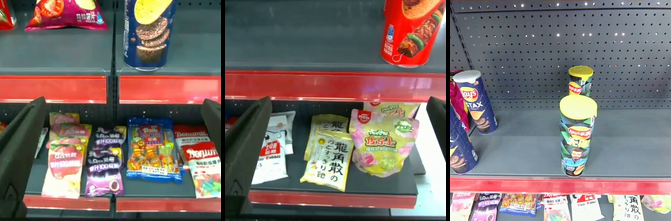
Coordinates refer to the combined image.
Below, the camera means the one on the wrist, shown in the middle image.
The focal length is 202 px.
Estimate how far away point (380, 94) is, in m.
0.272
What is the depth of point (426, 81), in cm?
26.6
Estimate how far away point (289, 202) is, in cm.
60.5
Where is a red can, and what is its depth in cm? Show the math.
Pixel: (411, 31)
Opposite edges: (384, 30), (436, 34)
Span in the image = sqrt((436 - 384)^2 + (34 - 30)^2) = 52 px
True span ≈ 6.2 cm
Depth = focal length * true span / span in the image = 202 * 6.2 / 52 = 24.1 cm
